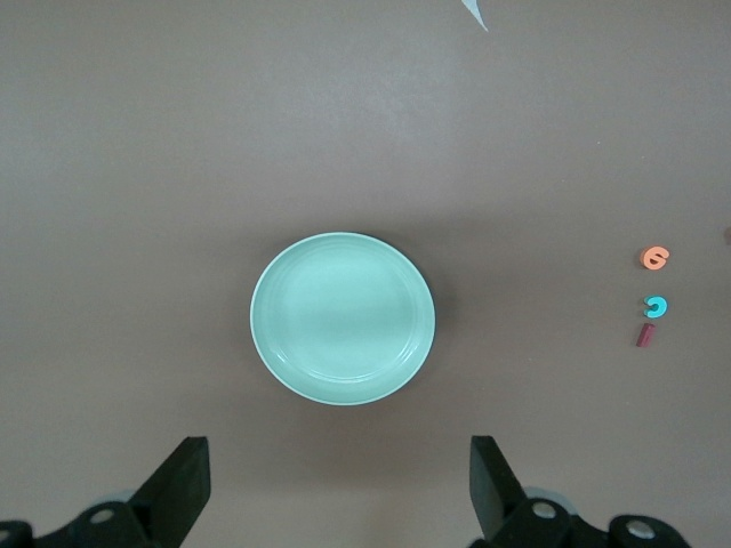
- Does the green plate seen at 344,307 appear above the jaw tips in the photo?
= yes
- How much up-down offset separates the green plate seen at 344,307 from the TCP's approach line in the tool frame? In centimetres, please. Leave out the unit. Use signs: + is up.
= 0.2
